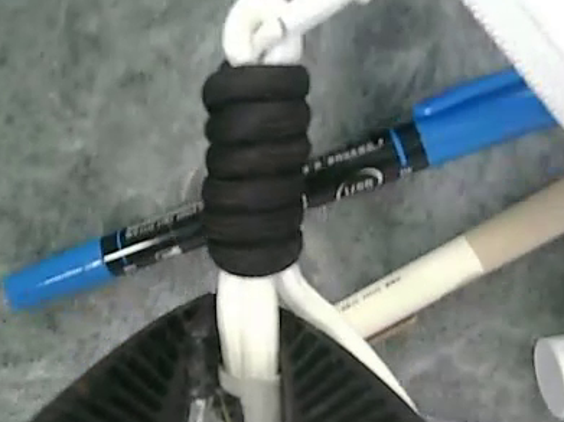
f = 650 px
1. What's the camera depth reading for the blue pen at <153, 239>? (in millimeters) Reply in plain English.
The camera is separated from the blue pen at <153, 239> by 149 mm.
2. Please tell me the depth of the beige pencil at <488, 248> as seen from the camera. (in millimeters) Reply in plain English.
The depth at the beige pencil at <488, 248> is 152 mm.
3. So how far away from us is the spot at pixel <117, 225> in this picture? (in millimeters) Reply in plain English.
From where the picture was taken, the spot at pixel <117, 225> is about 155 mm away.
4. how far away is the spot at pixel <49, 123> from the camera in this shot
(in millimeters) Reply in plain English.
The depth at the spot at pixel <49, 123> is 147 mm.
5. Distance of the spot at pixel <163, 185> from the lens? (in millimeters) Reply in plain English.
The distance between the lens and the spot at pixel <163, 185> is 152 mm.
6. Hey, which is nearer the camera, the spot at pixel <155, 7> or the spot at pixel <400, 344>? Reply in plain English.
Of the spot at pixel <155, 7> and the spot at pixel <400, 344>, the camera is closer to the spot at pixel <155, 7>.
